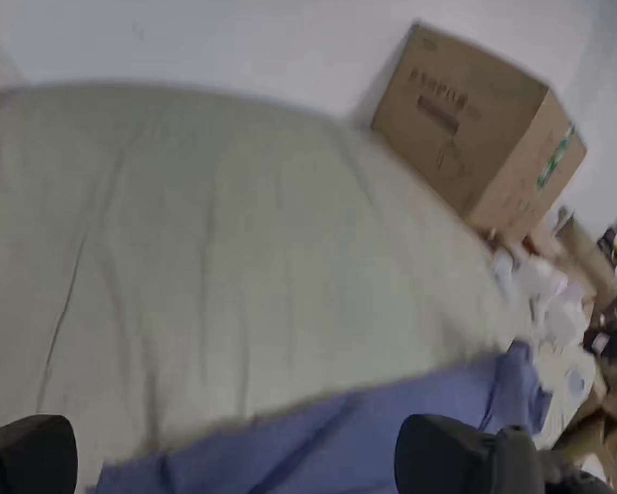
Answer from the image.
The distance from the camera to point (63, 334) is 0.212 m.
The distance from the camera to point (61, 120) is 0.461 m.
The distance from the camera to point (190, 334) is 0.277 m.
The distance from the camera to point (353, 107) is 1.154 m.
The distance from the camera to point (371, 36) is 0.959 m.
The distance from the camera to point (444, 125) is 0.919 m.
